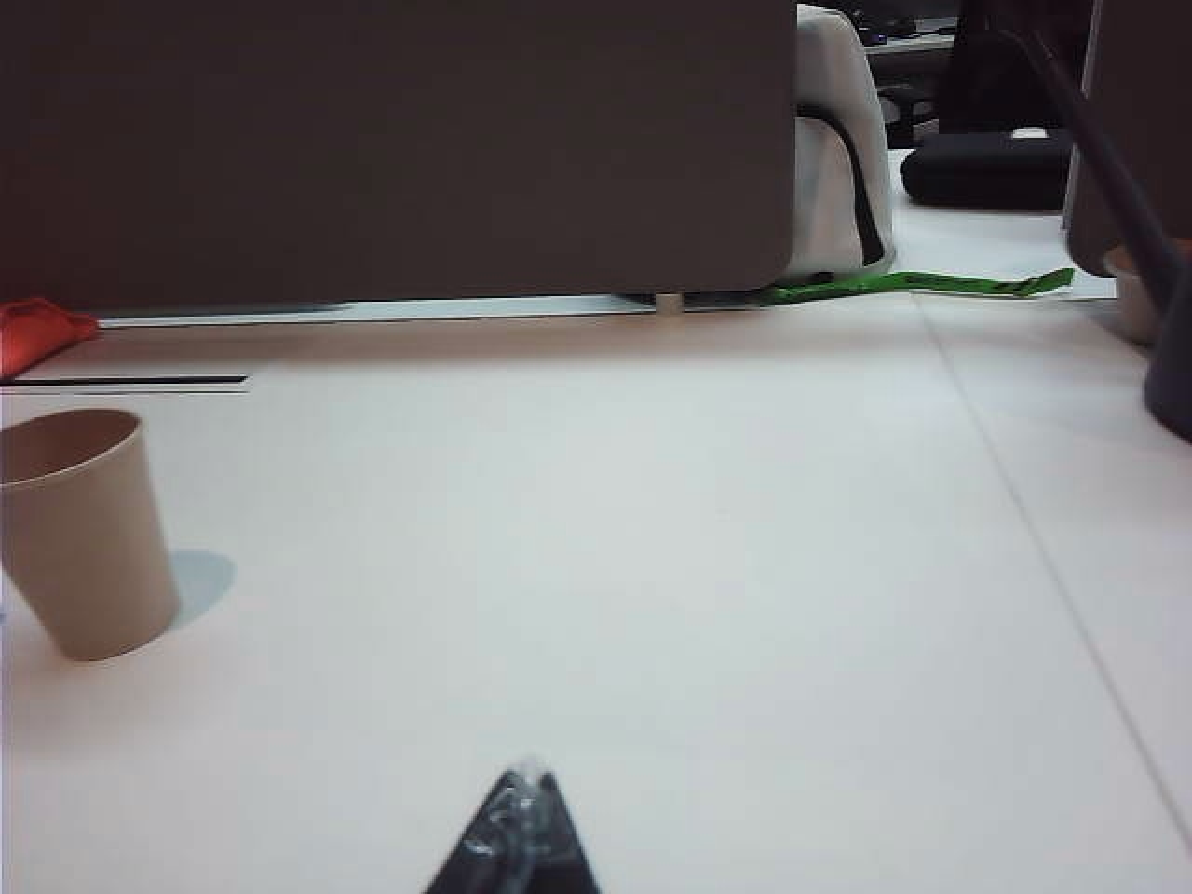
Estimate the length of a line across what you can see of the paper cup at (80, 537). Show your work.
Actual size ≈ 11.1 cm
Edges: (54, 414), (107, 658)
Size in the image = sqrt((107 - 54)^2 + (658 - 414)^2) = 250 px
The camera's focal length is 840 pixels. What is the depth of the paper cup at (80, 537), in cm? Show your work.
Distance = focal length * actual size / size in the image = 840 * 11.1 / 250 = 37.3 cm
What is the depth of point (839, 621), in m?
0.353
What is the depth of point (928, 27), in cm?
350.4
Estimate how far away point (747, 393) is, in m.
0.557
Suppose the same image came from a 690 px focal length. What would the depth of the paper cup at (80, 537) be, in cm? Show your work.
Distance = focal length * actual size / size in the image = 690 * 11.1 / 250 = 30.6 cm
